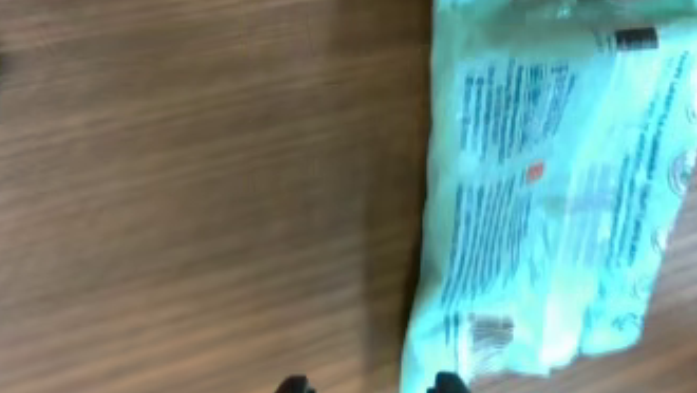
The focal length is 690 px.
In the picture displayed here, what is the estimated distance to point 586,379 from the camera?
0.251m

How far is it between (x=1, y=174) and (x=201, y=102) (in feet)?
0.135

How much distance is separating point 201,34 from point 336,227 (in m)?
0.060

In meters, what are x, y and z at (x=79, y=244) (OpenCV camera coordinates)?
(-0.058, 0.010, 0.150)

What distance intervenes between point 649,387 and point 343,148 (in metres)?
0.184

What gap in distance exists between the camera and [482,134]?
0.151 m

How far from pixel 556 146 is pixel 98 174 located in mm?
100

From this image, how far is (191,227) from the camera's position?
0.158 meters

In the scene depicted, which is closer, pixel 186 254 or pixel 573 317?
pixel 186 254

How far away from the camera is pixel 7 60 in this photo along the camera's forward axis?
0.128 metres

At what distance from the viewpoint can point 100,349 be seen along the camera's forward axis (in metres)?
0.163

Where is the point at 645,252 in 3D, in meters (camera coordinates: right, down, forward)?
(0.079, 0.015, 0.180)

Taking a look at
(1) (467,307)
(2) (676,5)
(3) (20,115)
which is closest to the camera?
(3) (20,115)

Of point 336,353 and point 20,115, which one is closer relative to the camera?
point 20,115

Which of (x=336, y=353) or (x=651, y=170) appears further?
(x=336, y=353)

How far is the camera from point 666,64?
149mm

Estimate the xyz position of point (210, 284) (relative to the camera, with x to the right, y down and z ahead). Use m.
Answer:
(-0.033, 0.021, 0.167)

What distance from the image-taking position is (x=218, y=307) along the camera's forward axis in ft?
0.562

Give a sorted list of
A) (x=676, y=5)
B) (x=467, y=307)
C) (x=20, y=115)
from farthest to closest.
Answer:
1. (x=467, y=307)
2. (x=676, y=5)
3. (x=20, y=115)

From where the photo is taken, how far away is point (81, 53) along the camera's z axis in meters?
0.132

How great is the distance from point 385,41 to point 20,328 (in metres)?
0.103

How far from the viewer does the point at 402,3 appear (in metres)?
0.154

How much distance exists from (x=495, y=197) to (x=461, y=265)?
0.021 m
